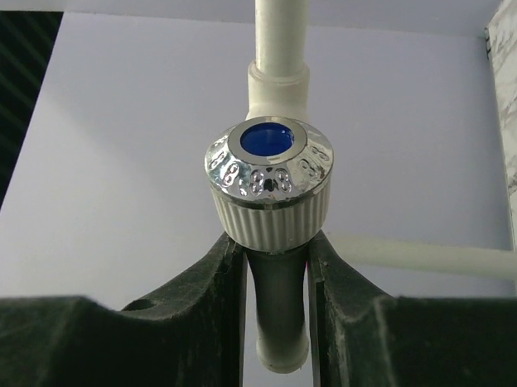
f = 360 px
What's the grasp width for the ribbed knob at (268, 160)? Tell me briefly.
The width of the ribbed knob at (268, 160) is 0.036 m.
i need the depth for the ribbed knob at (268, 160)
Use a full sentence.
The photo places the ribbed knob at (268, 160) at a depth of 0.108 m.
